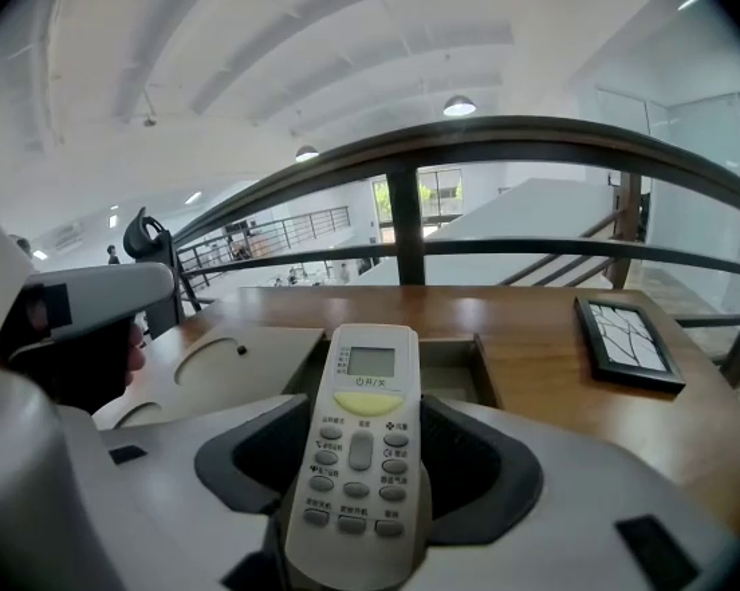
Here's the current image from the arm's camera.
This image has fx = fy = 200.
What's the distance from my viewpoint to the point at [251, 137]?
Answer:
roughly 3619 millimeters
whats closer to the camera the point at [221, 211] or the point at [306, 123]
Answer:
the point at [221, 211]
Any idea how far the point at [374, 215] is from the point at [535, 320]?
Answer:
roughly 7653 millimeters
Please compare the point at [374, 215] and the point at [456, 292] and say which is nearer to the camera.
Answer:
the point at [456, 292]
